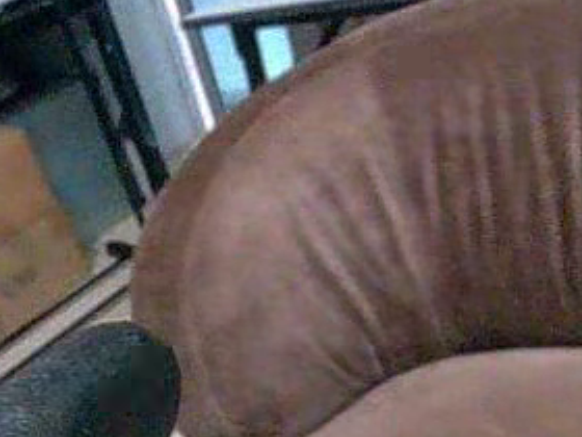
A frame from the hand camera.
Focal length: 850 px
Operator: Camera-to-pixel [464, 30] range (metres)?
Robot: ~0.890 m
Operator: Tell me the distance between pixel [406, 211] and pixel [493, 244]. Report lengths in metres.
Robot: ~0.097 m
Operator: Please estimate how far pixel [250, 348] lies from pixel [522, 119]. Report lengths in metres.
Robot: ~0.355 m
